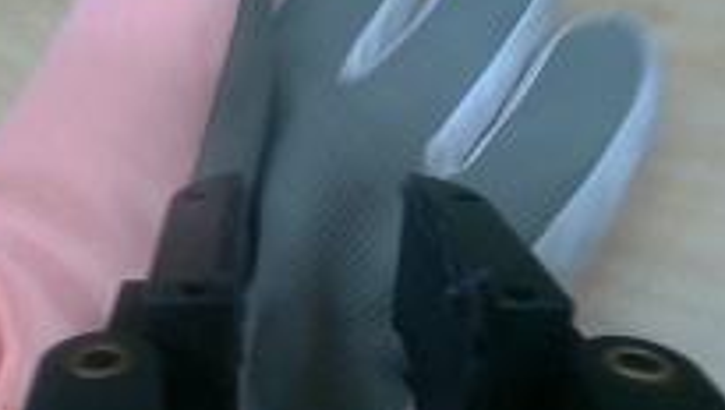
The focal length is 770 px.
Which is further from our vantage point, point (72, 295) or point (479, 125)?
point (479, 125)

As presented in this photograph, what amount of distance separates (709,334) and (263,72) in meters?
0.097

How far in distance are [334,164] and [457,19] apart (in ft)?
0.162

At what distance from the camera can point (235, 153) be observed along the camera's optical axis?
12.0 centimetres

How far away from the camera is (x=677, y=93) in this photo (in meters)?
0.183

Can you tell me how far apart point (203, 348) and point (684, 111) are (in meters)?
0.141

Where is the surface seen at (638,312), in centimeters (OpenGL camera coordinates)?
(5.2, -2.1, -15.7)

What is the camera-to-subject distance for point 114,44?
4.75 inches

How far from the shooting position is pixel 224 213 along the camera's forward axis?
8.8cm

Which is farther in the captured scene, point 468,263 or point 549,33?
point 549,33

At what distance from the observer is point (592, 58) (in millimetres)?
154

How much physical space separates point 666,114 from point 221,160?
0.360ft

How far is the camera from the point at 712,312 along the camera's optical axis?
0.515 ft

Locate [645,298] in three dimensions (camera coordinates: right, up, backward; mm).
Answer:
(54, -18, -158)

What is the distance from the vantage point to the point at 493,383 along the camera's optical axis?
0.077 meters

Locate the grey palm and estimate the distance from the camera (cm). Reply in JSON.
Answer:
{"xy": [366, 51], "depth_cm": 15.6}

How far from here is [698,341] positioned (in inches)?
6.07
